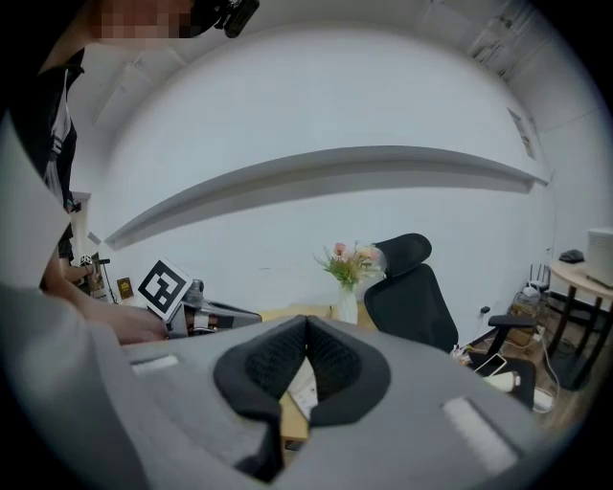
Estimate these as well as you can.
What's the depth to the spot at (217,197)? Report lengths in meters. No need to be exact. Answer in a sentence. The spot at (217,197) appears at a camera distance of 0.80 meters.
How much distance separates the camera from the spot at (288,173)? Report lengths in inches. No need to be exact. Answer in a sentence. The distance between the lens and the spot at (288,173) is 30 inches.
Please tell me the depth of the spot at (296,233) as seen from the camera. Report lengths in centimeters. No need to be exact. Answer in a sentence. Looking through the camera, the spot at (296,233) is about 77 centimeters away.
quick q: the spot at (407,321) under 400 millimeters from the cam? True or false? False.
